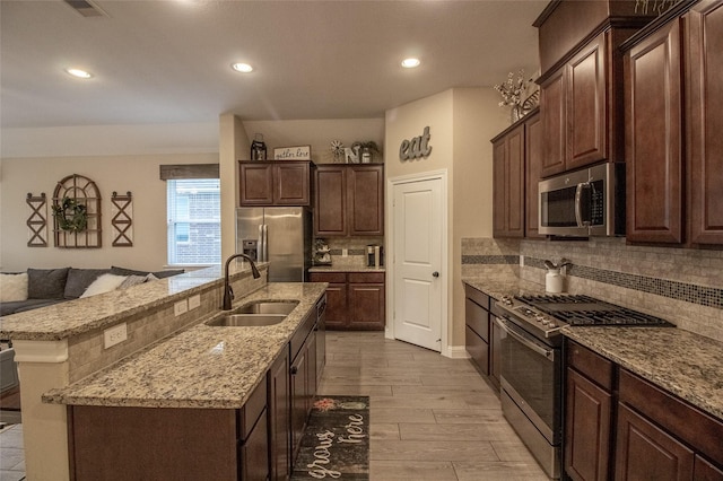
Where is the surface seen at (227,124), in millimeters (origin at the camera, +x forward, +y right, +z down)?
(4629, -1814, -1569)

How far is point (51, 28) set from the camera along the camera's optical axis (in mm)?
2629

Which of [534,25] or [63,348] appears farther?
[534,25]

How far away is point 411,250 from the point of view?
4219 mm

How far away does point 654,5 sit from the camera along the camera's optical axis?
1.79 meters

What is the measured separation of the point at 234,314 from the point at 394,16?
2.40 m

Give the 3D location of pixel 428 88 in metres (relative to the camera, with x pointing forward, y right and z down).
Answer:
(3.76, 0.74, -1.67)

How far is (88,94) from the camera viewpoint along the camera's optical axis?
3883 mm

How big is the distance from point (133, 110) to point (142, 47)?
185cm

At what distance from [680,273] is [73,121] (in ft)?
22.2

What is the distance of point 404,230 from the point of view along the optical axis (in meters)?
4.29

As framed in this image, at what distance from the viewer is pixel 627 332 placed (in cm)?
169

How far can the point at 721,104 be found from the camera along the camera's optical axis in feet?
4.28

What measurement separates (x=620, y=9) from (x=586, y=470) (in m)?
2.34

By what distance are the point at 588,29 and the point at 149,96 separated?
14.0ft

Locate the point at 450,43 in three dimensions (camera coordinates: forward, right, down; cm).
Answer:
(285, 74, -165)

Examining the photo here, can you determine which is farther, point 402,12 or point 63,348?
point 402,12

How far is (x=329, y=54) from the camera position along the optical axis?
303 cm

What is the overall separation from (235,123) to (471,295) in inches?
149

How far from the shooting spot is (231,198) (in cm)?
471

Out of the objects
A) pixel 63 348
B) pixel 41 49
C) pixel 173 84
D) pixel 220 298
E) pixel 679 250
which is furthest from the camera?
pixel 173 84

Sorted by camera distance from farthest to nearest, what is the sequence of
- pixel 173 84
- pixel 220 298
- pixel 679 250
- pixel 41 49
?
pixel 173 84, pixel 41 49, pixel 220 298, pixel 679 250

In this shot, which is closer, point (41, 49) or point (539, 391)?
point (539, 391)
